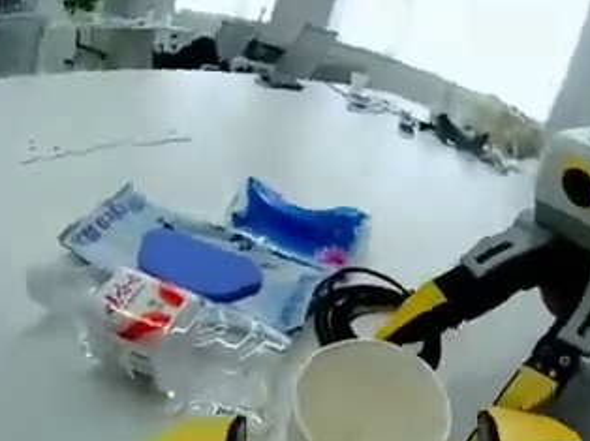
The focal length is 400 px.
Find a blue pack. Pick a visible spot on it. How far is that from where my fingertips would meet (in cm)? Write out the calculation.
Where the fingertips would meet: pixel (343, 402), depth ≈ 12.4 cm
Blue pack: pixel (295, 212), depth ≈ 40.0 cm
Ahead = object depth - fingertip depth = 40.0 - 12.4 = 27.6 cm
Right of the fingertips ≈ -5.4 cm
Down from the fingertips ≈ -8.7 cm
Total distance = sqrt(ahead^2 + right^2 + down^2) = sqrt(27.6^2 + (-5.4)^2 + (-8.7)^2) = 29.4 cm
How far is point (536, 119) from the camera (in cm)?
211.6
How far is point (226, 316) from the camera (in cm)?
20.8
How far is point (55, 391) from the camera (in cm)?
17.2
